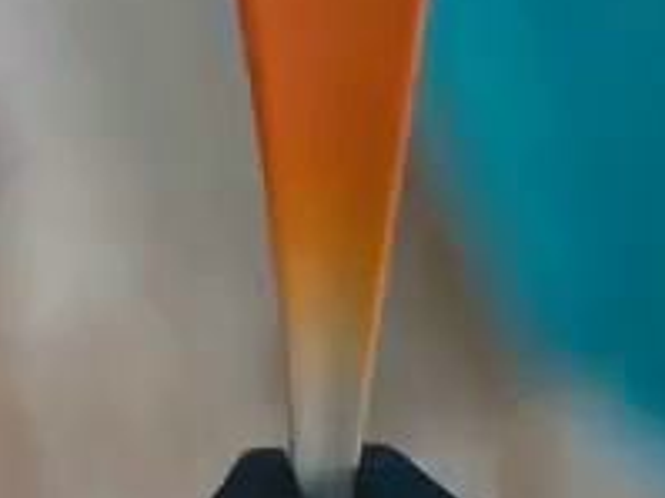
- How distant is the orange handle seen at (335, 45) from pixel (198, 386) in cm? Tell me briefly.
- Close to 20.1 centimetres.
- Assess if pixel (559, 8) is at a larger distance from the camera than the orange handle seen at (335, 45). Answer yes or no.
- yes
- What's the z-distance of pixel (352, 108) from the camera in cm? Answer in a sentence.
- The camera is 8.8 centimetres from pixel (352, 108).
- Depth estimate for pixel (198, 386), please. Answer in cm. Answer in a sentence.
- Its depth is about 27.8 centimetres.
